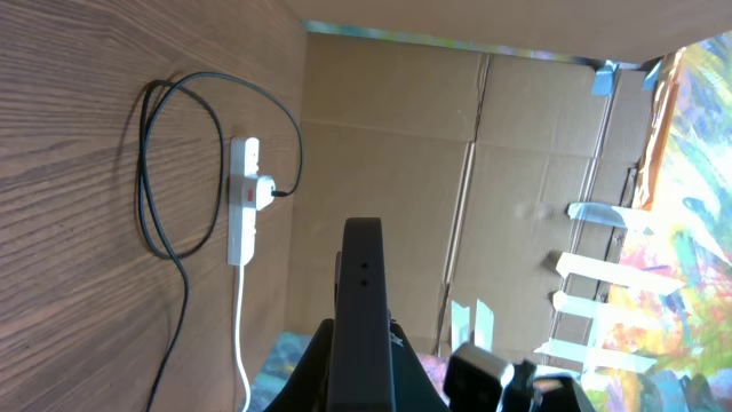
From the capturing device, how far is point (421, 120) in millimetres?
922

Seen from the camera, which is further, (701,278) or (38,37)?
(701,278)

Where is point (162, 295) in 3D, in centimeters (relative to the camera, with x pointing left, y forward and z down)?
(23.6, 42.8, 10.3)

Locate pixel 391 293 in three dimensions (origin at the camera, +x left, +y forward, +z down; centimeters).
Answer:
(-6.8, 102.2, 23.8)

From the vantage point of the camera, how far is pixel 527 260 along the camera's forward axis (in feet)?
3.178

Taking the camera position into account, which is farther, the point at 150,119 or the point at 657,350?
the point at 657,350

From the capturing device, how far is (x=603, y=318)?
0.985 meters

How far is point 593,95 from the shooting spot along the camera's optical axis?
34.38 inches

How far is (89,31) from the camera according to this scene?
281mm

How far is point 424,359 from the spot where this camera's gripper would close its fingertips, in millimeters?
1051

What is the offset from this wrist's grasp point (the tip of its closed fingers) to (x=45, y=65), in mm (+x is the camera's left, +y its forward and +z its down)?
(217, 154, -129)

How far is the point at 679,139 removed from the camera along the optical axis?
0.873m

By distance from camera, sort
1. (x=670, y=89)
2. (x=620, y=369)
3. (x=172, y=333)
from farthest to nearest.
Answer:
(x=620, y=369) > (x=670, y=89) > (x=172, y=333)

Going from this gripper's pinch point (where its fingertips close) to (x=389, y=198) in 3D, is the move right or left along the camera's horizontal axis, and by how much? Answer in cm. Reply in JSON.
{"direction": "right", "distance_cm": 5.9}

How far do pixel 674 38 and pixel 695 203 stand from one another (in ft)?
1.526

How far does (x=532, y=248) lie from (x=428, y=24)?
23.81 inches

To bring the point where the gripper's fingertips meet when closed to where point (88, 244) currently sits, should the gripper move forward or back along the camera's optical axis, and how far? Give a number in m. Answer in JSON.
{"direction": "forward", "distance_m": 0.212}

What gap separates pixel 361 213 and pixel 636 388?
0.904m

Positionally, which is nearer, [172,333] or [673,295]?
[172,333]

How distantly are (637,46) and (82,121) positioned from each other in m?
0.895

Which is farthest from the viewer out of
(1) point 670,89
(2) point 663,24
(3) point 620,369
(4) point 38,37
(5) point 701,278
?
(3) point 620,369

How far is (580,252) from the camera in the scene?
3.122 feet

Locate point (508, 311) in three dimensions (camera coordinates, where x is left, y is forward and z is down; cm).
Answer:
(-38.3, 100.3, 28.4)

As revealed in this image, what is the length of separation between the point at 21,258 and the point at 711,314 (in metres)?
1.358

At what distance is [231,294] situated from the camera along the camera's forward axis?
635 millimetres

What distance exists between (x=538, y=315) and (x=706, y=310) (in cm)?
42.3

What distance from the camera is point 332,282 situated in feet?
3.378
